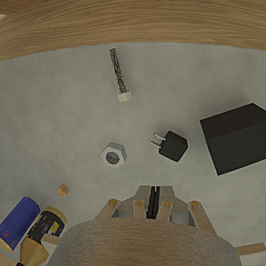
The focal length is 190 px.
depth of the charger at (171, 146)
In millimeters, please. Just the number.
231
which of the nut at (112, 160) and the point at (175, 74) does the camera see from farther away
nut at (112, 160)
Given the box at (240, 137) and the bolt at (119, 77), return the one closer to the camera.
box
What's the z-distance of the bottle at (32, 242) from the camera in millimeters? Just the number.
278
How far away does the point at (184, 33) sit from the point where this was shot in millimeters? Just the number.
748
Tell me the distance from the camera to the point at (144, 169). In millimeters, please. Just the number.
284
